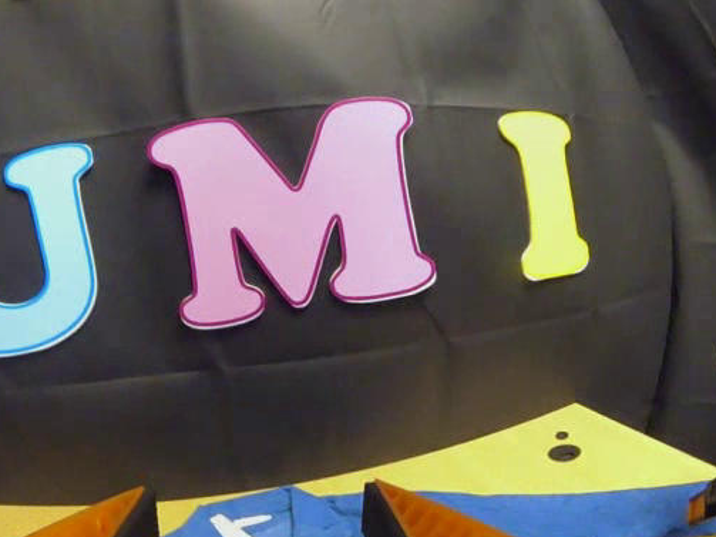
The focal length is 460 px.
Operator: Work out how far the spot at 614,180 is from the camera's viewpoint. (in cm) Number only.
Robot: 77.2
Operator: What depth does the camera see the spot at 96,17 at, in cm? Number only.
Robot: 49.1
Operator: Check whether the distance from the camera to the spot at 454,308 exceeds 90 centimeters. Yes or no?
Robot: no
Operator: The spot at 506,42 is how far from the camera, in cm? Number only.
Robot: 68.9
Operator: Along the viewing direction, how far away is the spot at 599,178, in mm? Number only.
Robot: 758
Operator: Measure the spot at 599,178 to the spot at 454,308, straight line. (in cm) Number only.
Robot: 41.5
